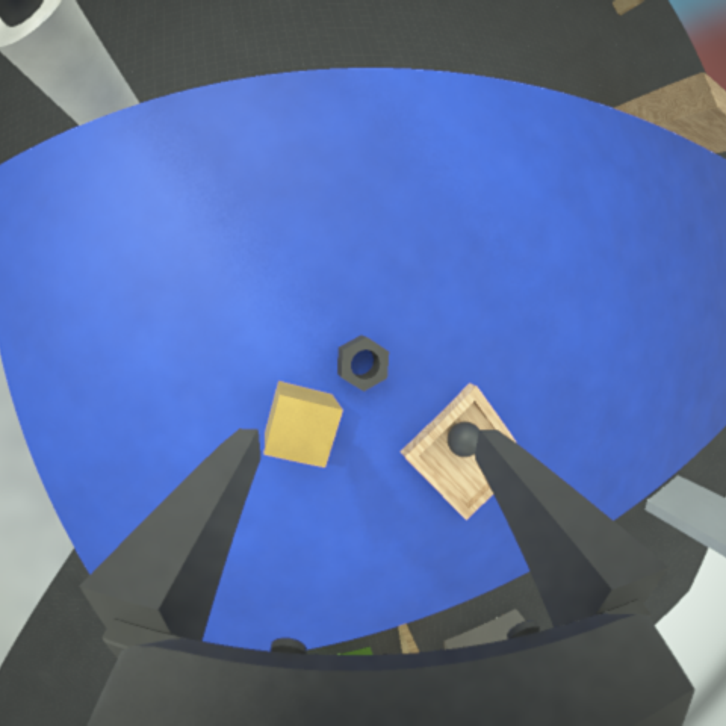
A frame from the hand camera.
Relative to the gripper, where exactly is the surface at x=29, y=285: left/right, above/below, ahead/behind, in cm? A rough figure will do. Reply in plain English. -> Go 25 centimeters left, 6 centimeters up and 9 centimeters forward.
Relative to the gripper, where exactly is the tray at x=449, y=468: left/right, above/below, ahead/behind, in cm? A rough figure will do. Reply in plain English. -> Go 8 centimeters right, 10 centimeters down and 14 centimeters forward.
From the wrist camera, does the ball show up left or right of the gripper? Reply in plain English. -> Right.
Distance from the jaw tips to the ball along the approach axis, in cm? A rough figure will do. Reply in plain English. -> Close to 12 centimeters.
